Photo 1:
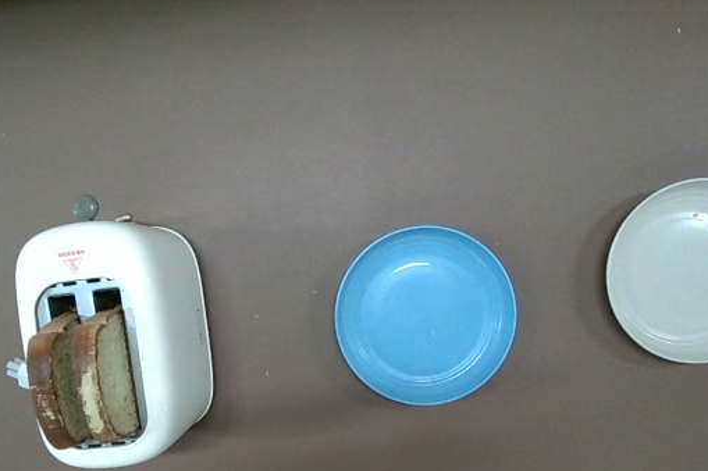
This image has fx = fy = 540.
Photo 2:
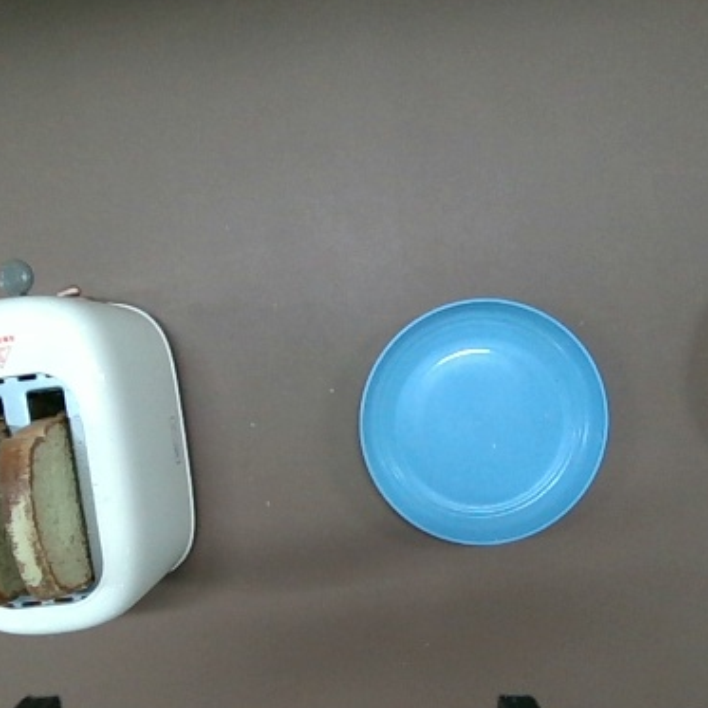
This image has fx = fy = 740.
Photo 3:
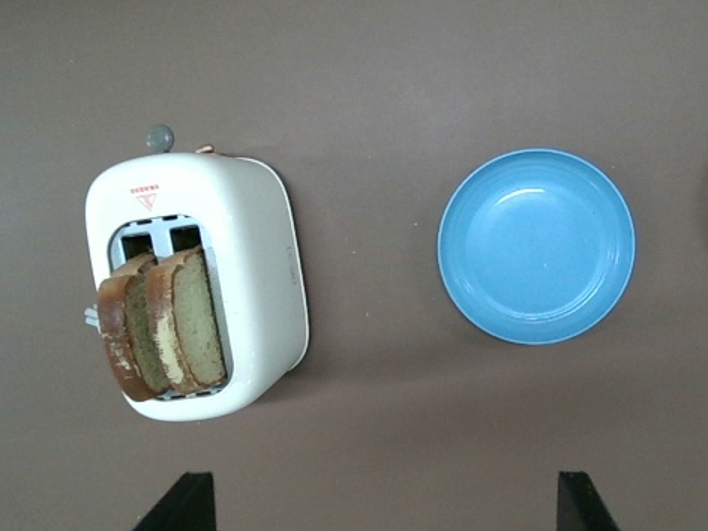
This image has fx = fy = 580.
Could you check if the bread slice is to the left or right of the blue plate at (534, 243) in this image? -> Left.
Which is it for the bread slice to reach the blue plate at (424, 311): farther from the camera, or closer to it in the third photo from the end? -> Farther.
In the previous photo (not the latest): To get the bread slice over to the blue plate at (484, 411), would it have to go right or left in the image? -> Right.
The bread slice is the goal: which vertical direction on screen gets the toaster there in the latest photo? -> Down.
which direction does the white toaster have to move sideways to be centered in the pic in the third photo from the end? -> Right.
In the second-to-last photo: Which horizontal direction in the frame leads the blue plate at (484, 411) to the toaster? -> Left.
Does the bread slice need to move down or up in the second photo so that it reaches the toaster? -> Up.
